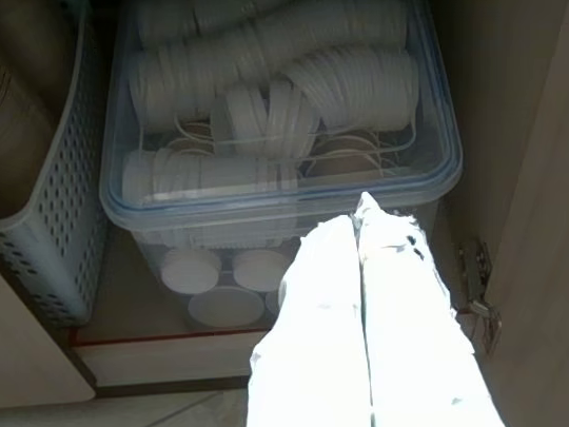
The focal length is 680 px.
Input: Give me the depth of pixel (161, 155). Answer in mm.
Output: 593
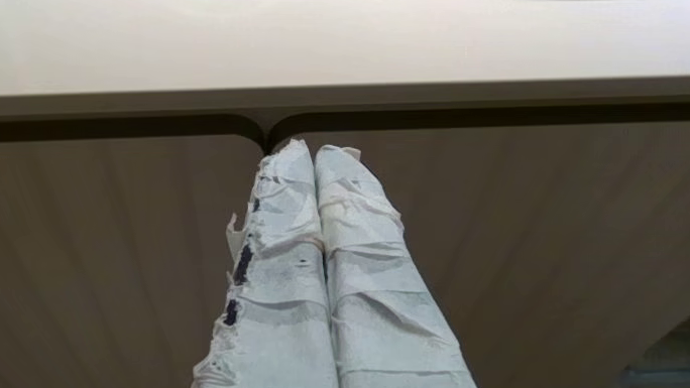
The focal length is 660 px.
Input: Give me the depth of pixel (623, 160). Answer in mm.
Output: 454
